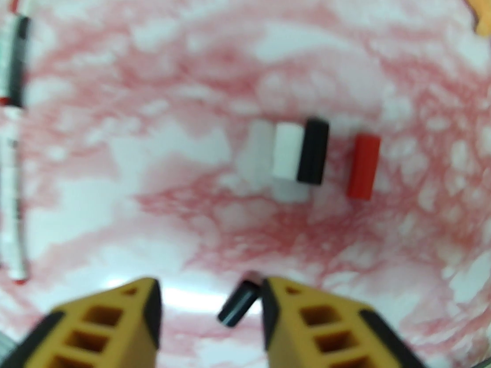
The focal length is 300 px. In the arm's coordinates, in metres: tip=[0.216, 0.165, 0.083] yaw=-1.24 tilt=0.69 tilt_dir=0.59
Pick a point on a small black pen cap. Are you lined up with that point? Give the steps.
Small black pen cap: pixel (238, 304)
Where the gripper would land, going straight down: (245, 253)
Gap right in the picture ≈ -0.002 m
Gap up in the picture ≈ -0.031 m
Picture right, in the arm's axes = (cos(yaw), sin(yaw)) = (cos(-1.24), sin(-1.24)) = (0.325, -0.946)
Picture up, in the arm's axes = (-sin(yaw), cos(yaw)) = (0.946, 0.325)
Move = gap right × picture right + gap up × picture up = -0.002 × (0.325, -0.946) + (-0.031) × (0.946, 0.325) = (-0.030, -0.008) m
Target = tip + move = (0.216, 0.165) + (-0.030, -0.008) = (0.186, 0.157) m
Distance to move = √((-0.030)² + (-0.008)²) = 0.031 m
Lined up (within 0.02 m)? 0.031 ≥ 0.02, so no
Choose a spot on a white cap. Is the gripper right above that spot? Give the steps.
White cap: pixel (286, 152)
Where the gripper would land, going straight down: (245, 253)
Gap right in the picture ≈ 0.026 m
Gap up in the picture ≈ 0.059 m
Picture right, in the arm's axes = (cos(yaw), sin(yaw)) = (cos(-1.24), sin(-1.24)) = (0.325, -0.946)
Picture up, in the arm's axes = (-sin(yaw), cos(yaw)) = (0.946, 0.325)
Move = gap right × picture right + gap up × picture up = 0.026 × (0.325, -0.946) + 0.059 × (0.946, 0.325) = (0.064, -0.005) m
Target = tip + move = (0.216, 0.165) + (0.064, -0.005) = (0.280, 0.160) m
Distance to move = √(0.064² + (-0.005)²) = 0.064 m
Lined up (within 0.02 m)? 0.064 ≥ 0.02, so no
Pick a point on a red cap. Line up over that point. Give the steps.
Red cap: pixel (364, 167)
Where the gripper would land, going straight down: (245, 253)
Gap right in the picture ≈ 0.073 m
Gap up in the picture ≈ 0.048 m
Picture right, in the arm's axes = (cos(yaw), sin(yaw)) = (cos(-1.24), sin(-1.24)) = (0.325, -0.946)
Picture up, in the arm's axes = (-sin(yaw), cos(yaw)) = (0.946, 0.325)
Move = gap right × picture right + gap up × picture up = 0.073 × (0.325, -0.946) + 0.048 × (0.946, 0.325) = (0.069, -0.053) m
Target = tip + move = (0.216, 0.165) + (0.069, -0.053) = (0.285, 0.112) m
Distance to move = √(0.069² + (-0.053)²) = 0.087 m
Lined up already (within 0.02 m)? 0.087 ≥ 0.02, so no
